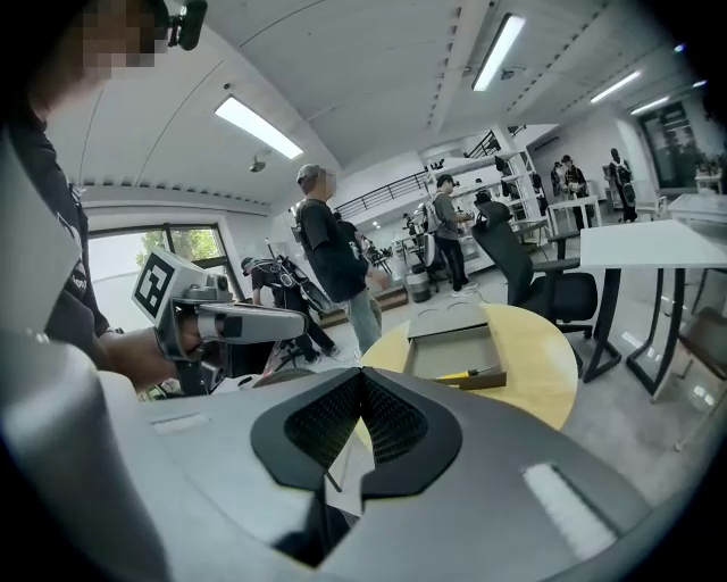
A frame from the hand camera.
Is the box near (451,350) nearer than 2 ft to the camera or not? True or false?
True.

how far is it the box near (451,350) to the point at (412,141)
12.5 ft.

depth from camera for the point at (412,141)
8.8 ft.

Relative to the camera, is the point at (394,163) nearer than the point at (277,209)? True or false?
False.

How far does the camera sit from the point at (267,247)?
8.7 ft.

